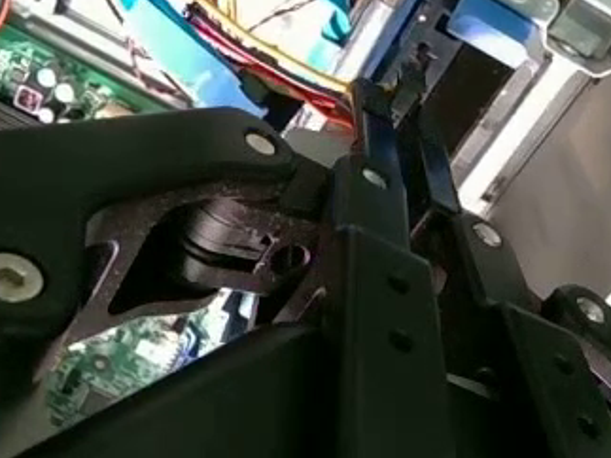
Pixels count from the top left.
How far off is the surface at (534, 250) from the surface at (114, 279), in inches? about 8.3 in
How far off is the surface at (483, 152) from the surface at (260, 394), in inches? about 4.1 in
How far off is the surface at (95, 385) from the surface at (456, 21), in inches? about 13.1 in
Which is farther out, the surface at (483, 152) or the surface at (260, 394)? the surface at (483, 152)
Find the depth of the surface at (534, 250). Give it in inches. about 11.0 in
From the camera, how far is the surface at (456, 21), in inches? about 5.7 in
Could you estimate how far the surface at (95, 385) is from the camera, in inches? about 16.4 in
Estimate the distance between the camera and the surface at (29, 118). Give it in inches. about 12.8 in
